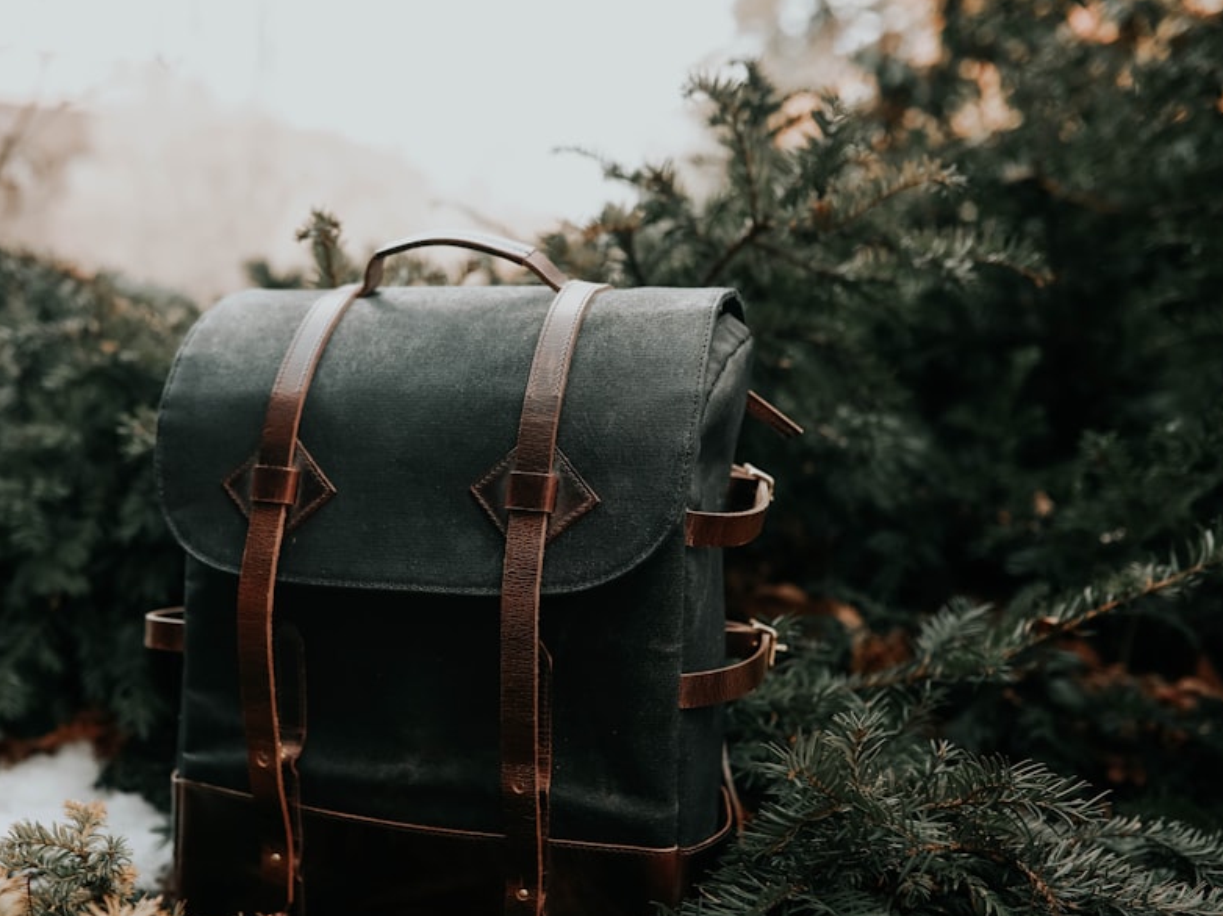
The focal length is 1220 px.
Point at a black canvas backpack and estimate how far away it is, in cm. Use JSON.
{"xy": [455, 608], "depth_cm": 68.4}
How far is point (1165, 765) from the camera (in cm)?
87.8
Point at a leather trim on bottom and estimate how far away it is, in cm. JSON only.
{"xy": [415, 885], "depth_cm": 69.5}
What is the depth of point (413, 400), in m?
0.690
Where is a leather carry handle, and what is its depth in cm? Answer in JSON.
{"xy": [469, 244], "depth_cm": 72.6}
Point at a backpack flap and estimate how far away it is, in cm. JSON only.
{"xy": [457, 432], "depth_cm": 67.6}
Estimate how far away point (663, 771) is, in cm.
64.8
